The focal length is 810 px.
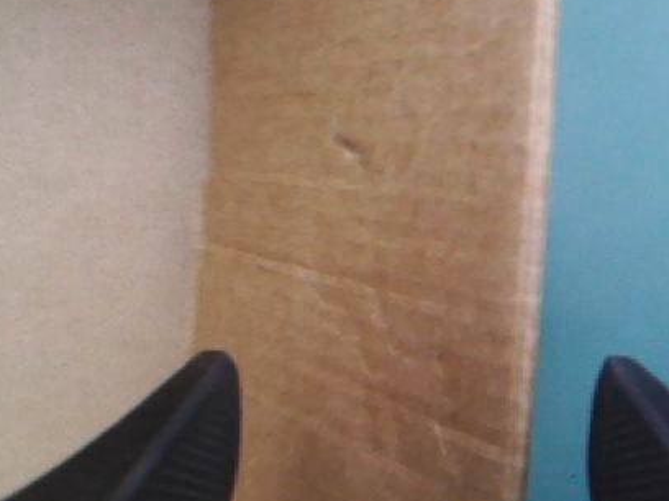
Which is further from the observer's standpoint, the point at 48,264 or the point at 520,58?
the point at 48,264

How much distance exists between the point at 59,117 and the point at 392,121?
11.4cm

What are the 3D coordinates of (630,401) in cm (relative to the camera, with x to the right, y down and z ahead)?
(3.8, 1.9, 10.2)

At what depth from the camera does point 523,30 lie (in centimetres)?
11.2

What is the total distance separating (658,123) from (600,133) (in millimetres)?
16

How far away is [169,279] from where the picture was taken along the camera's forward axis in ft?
0.72

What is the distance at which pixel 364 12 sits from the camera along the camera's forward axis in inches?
5.76

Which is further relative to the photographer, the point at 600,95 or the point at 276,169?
the point at 600,95

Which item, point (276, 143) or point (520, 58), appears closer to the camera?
point (520, 58)

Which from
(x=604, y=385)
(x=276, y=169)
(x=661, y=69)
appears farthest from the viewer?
(x=661, y=69)

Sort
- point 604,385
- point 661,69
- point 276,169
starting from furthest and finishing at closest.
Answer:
point 661,69, point 276,169, point 604,385

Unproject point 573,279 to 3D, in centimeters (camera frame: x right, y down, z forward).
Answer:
(6.4, 0.8, 21.5)

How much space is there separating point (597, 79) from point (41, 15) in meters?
0.15

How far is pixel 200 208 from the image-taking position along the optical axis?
216 mm

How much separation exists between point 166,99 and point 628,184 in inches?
4.93

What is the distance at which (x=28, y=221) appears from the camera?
220 mm

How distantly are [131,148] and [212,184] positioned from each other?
0.094 feet

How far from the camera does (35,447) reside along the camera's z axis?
0.736 ft

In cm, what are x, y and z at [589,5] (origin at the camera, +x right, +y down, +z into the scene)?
(6.9, -6.6, 21.0)

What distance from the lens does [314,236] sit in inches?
6.31

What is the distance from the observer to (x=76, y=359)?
222mm

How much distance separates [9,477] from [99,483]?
0.512 feet

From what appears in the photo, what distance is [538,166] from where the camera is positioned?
0.367ft
